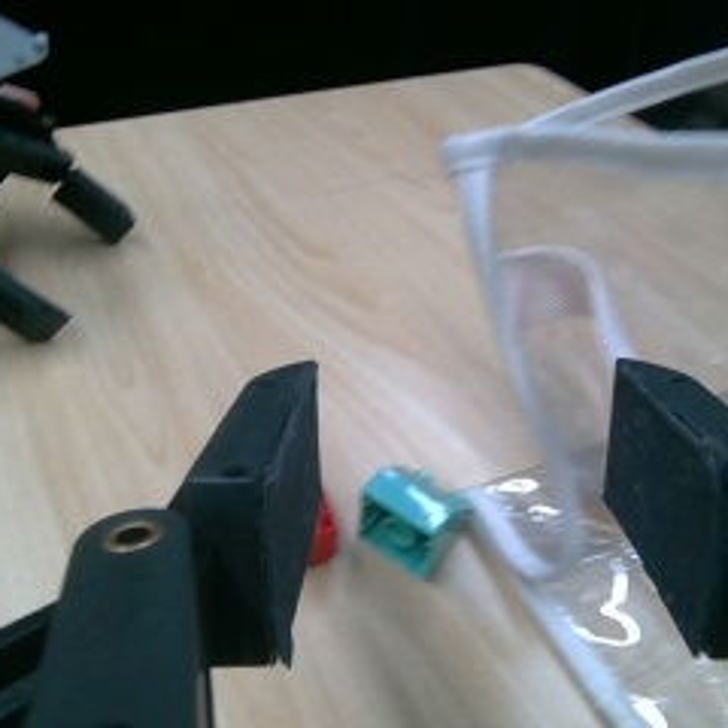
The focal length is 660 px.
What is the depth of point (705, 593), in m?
0.07
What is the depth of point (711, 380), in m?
0.34
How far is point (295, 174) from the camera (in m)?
0.45
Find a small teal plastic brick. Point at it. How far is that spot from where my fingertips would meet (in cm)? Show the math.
Where the fingertips would meet: at (463, 403), depth ~ 11.2 cm
Small teal plastic brick: at (417, 517), depth ~ 22.5 cm
Ahead = object depth - fingertip depth = 22.5 - 11.2 = 11.3 cm
Right of the fingertips ~ -0.7 cm
Down from the fingertips ~ 4.6 cm
Distance = sqrt(ahead**2 + right**2 + down**2) = sqrt(11.3**2 + (-0.7)**2 + 4.6**2) = 12.2 cm
